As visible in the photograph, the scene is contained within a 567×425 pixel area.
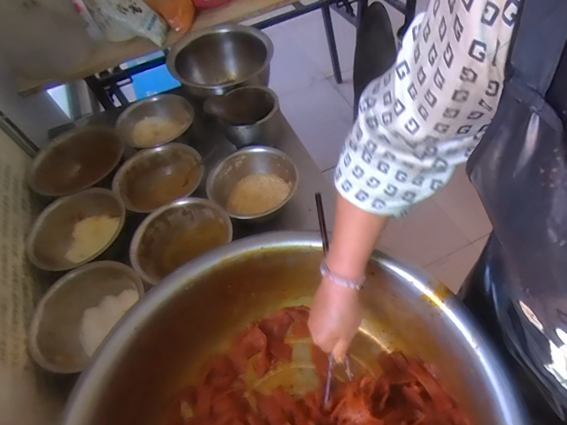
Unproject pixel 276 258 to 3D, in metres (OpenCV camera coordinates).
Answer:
(-0.010, 0.077, 0.612)

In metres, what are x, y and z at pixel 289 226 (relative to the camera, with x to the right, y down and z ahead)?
(0.016, 0.031, 0.814)

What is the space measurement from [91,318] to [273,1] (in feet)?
3.21

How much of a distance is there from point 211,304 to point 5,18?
0.84 metres

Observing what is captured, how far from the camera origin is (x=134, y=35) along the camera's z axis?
3.463 ft

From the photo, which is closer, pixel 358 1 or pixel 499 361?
pixel 499 361

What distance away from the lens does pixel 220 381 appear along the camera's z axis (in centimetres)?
63.8

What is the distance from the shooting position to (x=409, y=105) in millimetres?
329

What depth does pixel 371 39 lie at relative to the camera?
151.2cm

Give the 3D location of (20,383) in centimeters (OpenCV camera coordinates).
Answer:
(-39.6, 26.0, 59.9)

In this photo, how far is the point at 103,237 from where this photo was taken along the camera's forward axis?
2.874 feet

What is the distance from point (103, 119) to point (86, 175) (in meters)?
0.19

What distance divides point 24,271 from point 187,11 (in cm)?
80.8

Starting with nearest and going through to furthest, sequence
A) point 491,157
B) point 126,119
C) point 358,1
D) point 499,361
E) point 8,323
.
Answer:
point 491,157 → point 499,361 → point 8,323 → point 126,119 → point 358,1

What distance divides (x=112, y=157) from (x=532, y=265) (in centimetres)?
104.2

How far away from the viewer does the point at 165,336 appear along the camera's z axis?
0.60m

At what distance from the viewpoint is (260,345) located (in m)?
0.65

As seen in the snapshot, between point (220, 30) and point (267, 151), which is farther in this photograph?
point (220, 30)

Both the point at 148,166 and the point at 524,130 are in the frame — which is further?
the point at 148,166

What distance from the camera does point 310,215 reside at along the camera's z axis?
0.82m

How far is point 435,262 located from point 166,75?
124.4 cm

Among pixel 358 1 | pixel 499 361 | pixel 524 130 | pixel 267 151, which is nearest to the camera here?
pixel 524 130

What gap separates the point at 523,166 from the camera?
8.41 inches
